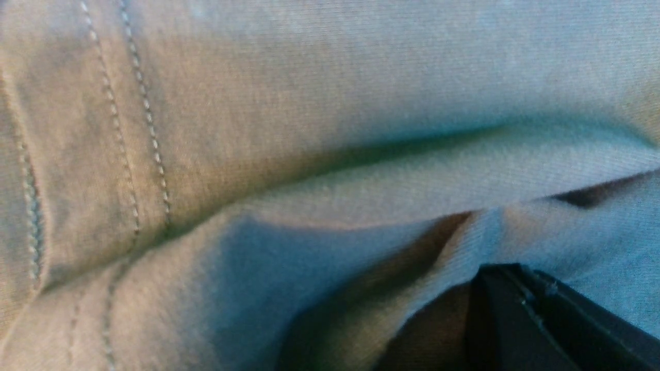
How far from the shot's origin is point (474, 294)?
0.322 feet

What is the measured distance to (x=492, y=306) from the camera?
88 millimetres

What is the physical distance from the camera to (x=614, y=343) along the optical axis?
2.81 inches
